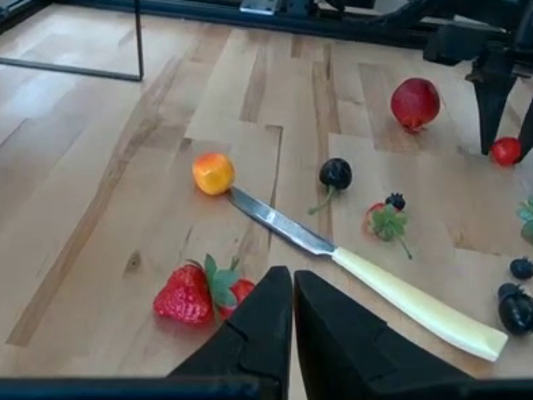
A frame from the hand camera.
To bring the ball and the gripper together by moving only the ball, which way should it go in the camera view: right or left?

Left.

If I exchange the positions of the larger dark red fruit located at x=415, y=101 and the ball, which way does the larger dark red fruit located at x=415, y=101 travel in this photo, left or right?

Right.

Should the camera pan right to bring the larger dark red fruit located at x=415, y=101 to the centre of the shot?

Yes.

